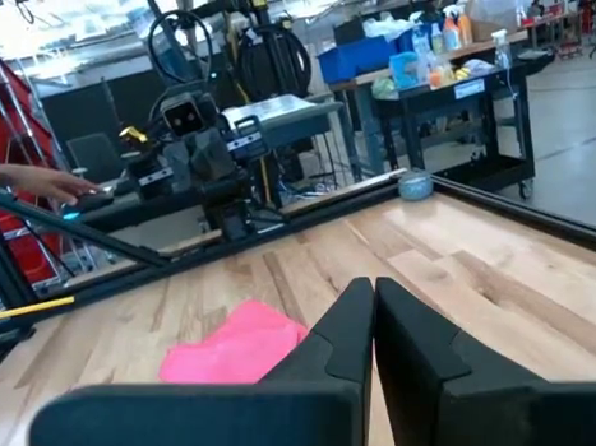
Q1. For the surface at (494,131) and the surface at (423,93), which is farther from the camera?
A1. The surface at (494,131), I'd say.

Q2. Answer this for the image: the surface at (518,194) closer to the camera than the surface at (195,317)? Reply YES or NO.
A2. NO

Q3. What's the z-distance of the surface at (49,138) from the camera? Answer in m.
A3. 3.32 meters from the camera.

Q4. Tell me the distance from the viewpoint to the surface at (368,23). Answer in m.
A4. The surface at (368,23) sits about 2.96 meters away.

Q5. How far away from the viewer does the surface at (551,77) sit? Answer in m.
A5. I'd estimate 5.24 meters.

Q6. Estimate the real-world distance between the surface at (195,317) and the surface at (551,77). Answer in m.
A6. Just about 6.24 meters.

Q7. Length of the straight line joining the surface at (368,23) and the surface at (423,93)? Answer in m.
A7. About 0.92 meters, straight-line.

